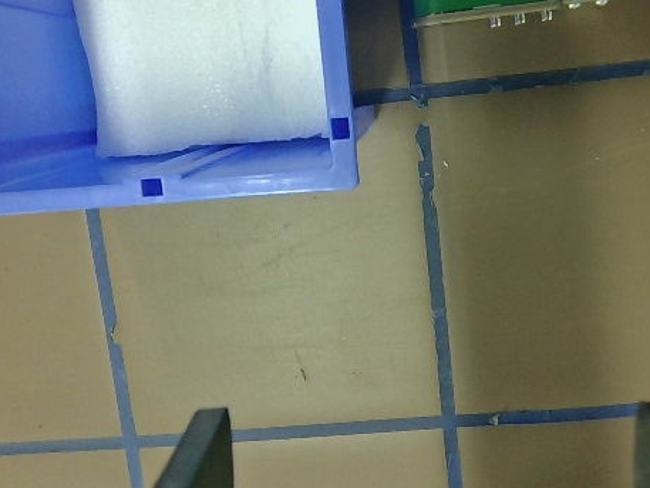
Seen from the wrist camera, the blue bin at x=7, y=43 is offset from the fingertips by twenty-one centimetres to the left.
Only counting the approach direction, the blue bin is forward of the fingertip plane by twenty-one centimetres.
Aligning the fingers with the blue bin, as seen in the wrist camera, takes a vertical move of eleven centimetres up.
